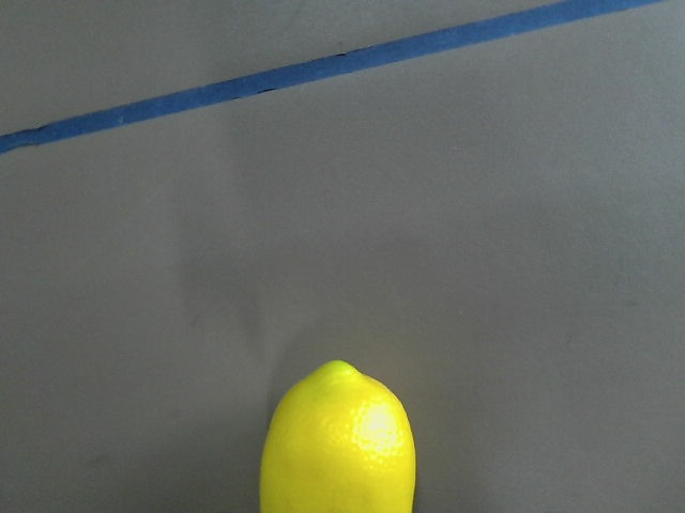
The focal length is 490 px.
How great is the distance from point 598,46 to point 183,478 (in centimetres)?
29.3

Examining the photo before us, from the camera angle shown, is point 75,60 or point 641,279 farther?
point 75,60

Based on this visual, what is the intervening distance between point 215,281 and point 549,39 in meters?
0.20

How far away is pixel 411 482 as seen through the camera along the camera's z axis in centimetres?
19.5

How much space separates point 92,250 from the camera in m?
0.26

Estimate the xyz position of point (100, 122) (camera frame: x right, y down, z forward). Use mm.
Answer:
(-126, -68, 255)

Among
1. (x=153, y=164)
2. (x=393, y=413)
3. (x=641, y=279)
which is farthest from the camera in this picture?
(x=153, y=164)

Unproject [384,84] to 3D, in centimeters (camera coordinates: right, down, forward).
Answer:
(2.0, -8.3, 24.1)

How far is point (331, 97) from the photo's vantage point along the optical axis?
0.24m

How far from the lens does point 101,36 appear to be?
255 mm

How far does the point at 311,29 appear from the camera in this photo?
244mm

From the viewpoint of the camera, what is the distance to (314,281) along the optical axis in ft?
0.80

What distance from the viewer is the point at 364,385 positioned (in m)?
0.20

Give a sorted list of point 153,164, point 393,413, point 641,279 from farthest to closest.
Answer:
1. point 153,164
2. point 641,279
3. point 393,413

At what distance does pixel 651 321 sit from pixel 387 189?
0.450 ft

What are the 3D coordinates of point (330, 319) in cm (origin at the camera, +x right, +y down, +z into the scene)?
(-0.7, 3.2, 24.4)

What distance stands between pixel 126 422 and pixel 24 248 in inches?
4.19

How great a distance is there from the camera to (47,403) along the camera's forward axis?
0.26 m

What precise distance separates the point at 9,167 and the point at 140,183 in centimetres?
7.4

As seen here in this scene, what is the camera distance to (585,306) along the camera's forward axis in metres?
0.23

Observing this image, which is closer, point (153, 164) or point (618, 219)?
point (618, 219)

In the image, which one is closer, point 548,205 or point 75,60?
point 548,205

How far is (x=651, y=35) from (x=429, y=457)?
0.739 feet
